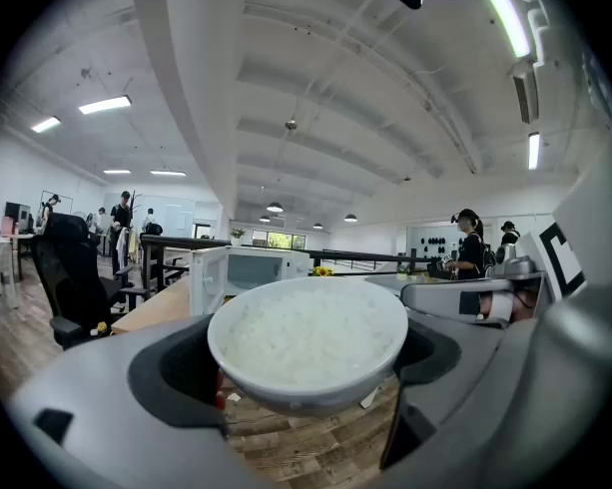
### Ranking the surface at column 366, row 161 and the surface at column 287, row 213 by distance from the camera, which comes out farther?
The surface at column 287, row 213

### Can you measure the surface at column 287, row 213 to the surface at column 385, row 236?
440cm

### What's the distance from my viewpoint to the surface at column 382, row 234?
610cm

